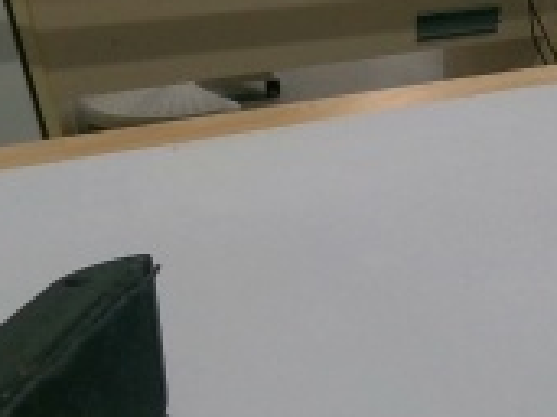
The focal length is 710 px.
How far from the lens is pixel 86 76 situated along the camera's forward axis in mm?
1483

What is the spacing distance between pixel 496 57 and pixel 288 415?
62.54 inches

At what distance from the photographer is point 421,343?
0.873 ft

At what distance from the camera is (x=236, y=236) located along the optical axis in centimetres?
35.4

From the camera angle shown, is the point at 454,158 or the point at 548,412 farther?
the point at 454,158

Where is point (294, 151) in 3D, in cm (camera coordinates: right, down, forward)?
(1.2, -3.4, 44.0)

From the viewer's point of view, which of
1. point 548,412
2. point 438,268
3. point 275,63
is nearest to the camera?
point 548,412

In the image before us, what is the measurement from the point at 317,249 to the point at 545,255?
0.107 m

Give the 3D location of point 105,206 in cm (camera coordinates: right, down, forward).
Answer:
(-8.9, 0.0, 39.5)

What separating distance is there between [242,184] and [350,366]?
170mm

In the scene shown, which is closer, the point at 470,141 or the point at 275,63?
the point at 470,141

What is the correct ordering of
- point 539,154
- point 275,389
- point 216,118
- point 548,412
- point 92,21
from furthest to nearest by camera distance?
1. point 92,21
2. point 216,118
3. point 539,154
4. point 275,389
5. point 548,412

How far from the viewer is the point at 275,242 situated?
0.344m

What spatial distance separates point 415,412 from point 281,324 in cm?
7.3

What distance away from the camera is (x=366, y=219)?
358mm

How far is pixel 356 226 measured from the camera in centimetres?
35.2

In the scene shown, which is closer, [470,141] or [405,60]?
[470,141]

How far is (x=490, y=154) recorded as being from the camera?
41.4cm

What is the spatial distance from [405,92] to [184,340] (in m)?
0.359

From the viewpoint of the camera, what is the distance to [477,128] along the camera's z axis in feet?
1.472

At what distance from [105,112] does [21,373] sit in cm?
203.9

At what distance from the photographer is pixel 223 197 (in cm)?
39.4

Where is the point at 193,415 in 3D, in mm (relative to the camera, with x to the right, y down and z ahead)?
(-28, 71, 247)
